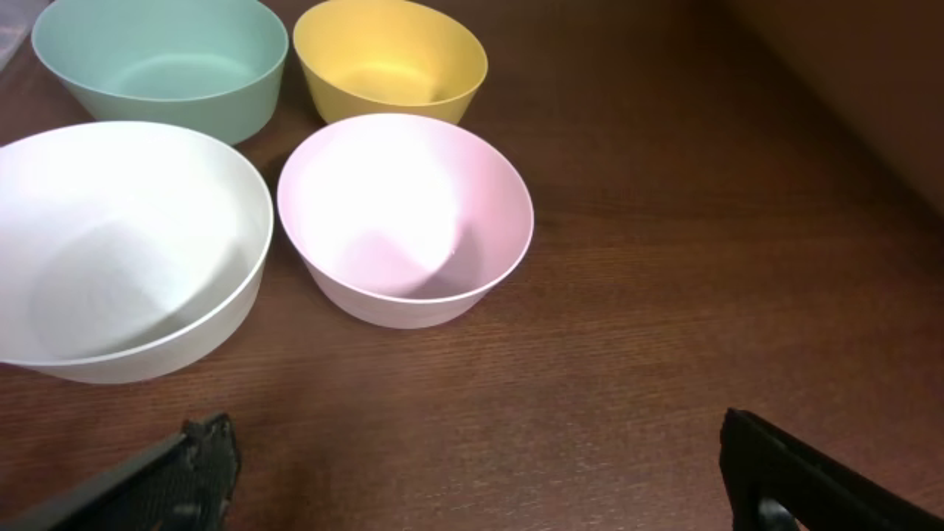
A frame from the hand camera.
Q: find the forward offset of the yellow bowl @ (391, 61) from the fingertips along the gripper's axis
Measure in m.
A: About 0.313 m along the axis.
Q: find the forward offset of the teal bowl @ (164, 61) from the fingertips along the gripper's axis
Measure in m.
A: About 0.260 m along the axis.
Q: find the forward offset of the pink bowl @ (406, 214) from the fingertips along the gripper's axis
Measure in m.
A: About 0.195 m along the axis.
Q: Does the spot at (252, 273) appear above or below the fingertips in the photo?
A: The spot at (252, 273) appears above the fingertips in the photo.
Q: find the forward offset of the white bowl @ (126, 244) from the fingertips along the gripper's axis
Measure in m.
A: About 0.143 m along the axis.
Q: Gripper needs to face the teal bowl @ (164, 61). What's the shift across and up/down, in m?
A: That's 0.198 m to the left and 0.063 m up.
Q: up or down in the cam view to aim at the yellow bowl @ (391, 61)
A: It has to go up to point at the yellow bowl @ (391, 61).
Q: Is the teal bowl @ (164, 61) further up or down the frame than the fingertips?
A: The teal bowl @ (164, 61) is further up in the frame.
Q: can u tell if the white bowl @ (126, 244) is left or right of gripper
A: Left.
